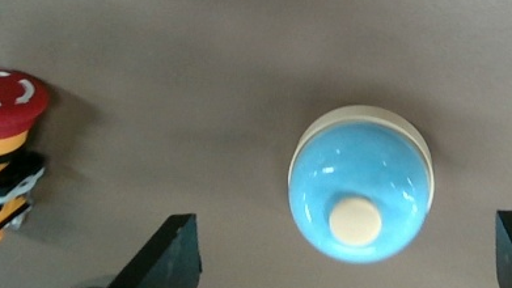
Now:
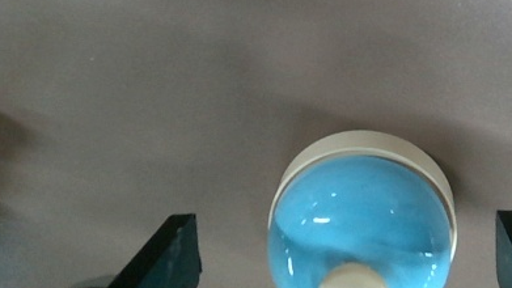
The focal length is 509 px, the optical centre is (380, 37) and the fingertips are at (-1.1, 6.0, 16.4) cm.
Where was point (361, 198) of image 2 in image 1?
[359, 153]
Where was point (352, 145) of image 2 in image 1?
[352, 115]
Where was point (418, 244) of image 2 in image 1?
[402, 186]
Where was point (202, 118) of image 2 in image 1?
[235, 98]
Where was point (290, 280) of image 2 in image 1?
[307, 216]
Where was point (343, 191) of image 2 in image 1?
[345, 149]
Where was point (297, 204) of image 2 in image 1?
[312, 158]
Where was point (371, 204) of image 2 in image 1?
[367, 158]
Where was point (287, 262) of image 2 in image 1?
[304, 203]
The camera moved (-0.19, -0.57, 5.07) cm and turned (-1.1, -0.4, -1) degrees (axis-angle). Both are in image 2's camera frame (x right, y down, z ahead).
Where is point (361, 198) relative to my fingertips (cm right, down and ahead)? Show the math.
In image 1: (359, 153)
Lens distortion: small
Without the rotation = (359, 153) rotated by (1.1, 0.4, 1) degrees = (361, 142)
Disparity in y = 142 - 198 = -56 px
Pixels from centre = 142 - 37 = 105 px
Depth = (focal length · move down - pixels from centre · move ahead) / disparity = (509 · (-0.57) - 105 · 5.07) / (-56) = (-290.13 - 532.35) / (-56) = -822.48 / (-56) = 14.7 cm
Right of the camera = (x - centre x) · depth / focal length = (361 - 380) · 14.7 / 509 = -0.5 cm
Down from the camera = (y - centre y) · depth / focal length = (198 - 37) · 14.7 / 509 = 4.6 cm
From the fingertips = (right, down, depth) - fingertips = (-0.5, 4.6, 14.7) - (-1.1, 6.0, 16.4) = (0.6, -1.4, -1.7) cm
If I closed now, would that point be between the fingertips? maybe
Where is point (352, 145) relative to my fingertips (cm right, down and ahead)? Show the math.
In image 1: (352, 115)
Lens distortion: small
Without the rotation = (352, 115) rotated by (1.1, 0.4, 1) degrees = (354, 105)
Disparity in y = 105 - 145 = -40 px
Pixels from centre = 105 - 37 = 68 px
Depth = (focal length · move down - pixels from centre · move ahead) / disparity = (509 · (-0.57) - 68 · 5.07) / (-40) = (-290.13 - 344.76) / (-40) = -634.89 / (-40) = 15.9 cm
Right of the camera = (x - centre x) · depth / focal length = (352 - 380) · 15.9 / 509 = -0.9 cm
Down from the camera = (y - centre y) · depth / focal length = (145 - 37) · 15.9 / 509 = 3.4 cm
From the fingertips = (right, down, depth) - fingertips = (-0.9, 3.4, 15.9) - (-1.1, 6.0, 16.4) = (0.2, -2.6, -0.5) cm
If I closed now, would that point be between the fingertips? no
